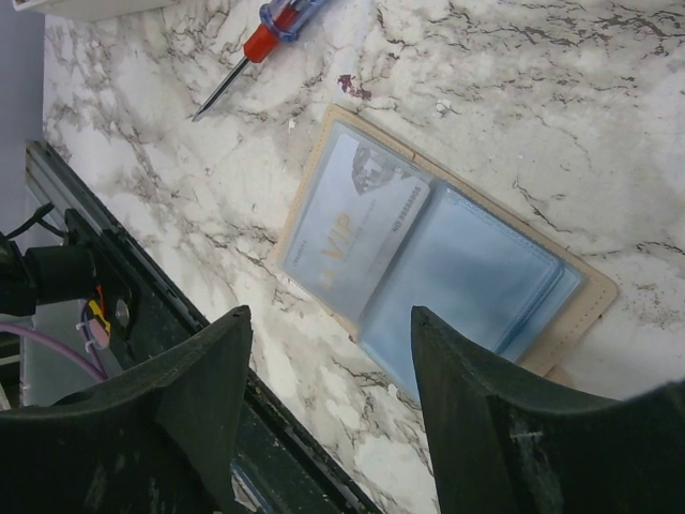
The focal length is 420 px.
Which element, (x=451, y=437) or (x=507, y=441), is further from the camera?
(x=451, y=437)

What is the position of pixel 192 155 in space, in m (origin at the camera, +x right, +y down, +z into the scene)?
(-0.121, -0.082, 0.330)

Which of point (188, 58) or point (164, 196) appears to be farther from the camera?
point (164, 196)

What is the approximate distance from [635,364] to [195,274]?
0.998ft

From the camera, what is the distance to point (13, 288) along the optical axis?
39.7 cm

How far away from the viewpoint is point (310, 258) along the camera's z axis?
23.5 centimetres

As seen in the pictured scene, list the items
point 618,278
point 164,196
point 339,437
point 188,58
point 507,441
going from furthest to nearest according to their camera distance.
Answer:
point 164,196 > point 188,58 > point 339,437 > point 618,278 > point 507,441

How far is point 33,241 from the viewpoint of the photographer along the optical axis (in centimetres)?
58.5

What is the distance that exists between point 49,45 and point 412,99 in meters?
0.543

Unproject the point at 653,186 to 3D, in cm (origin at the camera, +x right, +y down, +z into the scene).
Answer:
(10.5, -2.5, 14.2)

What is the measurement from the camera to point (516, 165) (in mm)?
171

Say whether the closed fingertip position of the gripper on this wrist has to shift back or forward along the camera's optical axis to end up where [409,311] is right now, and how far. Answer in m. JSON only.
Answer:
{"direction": "forward", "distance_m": 0.054}

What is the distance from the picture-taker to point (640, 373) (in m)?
0.151

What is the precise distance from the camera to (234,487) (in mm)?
334

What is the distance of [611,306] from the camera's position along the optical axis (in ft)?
0.508

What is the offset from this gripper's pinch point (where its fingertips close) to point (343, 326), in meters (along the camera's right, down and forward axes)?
(0.004, 0.019, 0.096)

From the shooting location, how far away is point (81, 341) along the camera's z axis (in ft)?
1.797

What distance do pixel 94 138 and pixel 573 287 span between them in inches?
19.34

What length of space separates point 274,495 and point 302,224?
0.695 feet

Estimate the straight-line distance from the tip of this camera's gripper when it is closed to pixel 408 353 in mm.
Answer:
71

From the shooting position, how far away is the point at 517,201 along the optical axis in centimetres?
17.3

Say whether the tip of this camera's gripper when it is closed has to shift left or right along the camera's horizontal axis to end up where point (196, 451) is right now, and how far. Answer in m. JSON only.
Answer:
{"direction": "left", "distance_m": 0.027}

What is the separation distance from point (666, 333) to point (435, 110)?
0.127m

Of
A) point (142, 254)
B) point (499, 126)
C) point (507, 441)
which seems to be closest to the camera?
point (507, 441)

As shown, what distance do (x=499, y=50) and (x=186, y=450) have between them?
7.02 inches

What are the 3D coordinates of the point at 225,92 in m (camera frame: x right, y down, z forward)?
(-0.084, -0.117, 0.292)

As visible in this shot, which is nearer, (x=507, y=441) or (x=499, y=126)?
(x=507, y=441)
